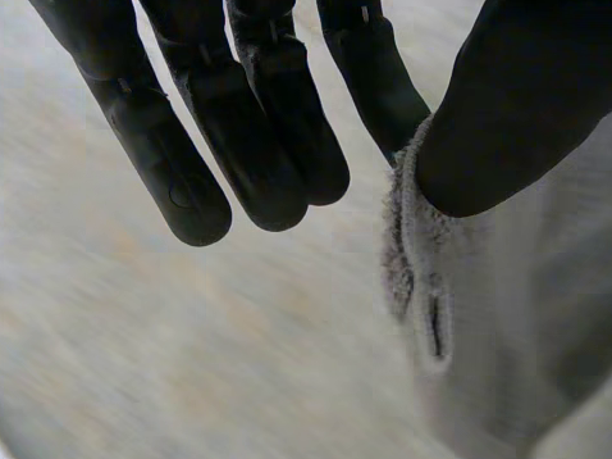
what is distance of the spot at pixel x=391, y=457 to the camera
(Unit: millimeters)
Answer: 480 mm.
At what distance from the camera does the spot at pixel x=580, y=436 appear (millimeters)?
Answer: 464 mm.
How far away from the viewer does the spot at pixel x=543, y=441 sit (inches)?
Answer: 18.4 in.
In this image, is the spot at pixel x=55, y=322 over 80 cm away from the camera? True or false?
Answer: False.
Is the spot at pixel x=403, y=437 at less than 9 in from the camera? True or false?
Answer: False.
